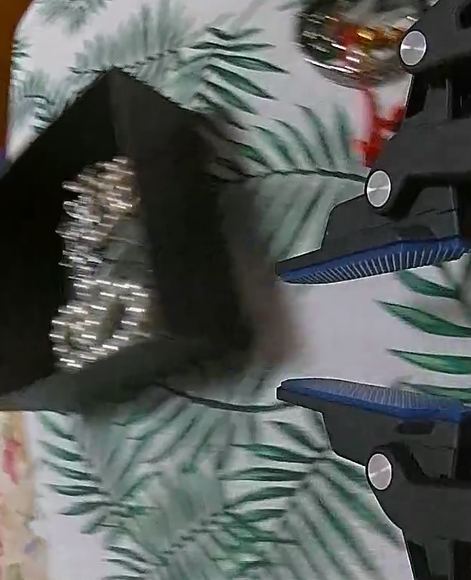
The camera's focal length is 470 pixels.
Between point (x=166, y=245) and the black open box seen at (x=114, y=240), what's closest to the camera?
The closer one is point (x=166, y=245).
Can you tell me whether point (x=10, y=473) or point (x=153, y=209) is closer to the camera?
Point (x=153, y=209) is closer.
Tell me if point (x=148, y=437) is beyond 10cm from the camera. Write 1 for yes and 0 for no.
1
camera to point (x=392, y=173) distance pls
That's 8.0cm.
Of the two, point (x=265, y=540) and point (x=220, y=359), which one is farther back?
It's point (x=220, y=359).
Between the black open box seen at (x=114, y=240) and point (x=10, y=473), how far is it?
Around 73.9cm, point to point.
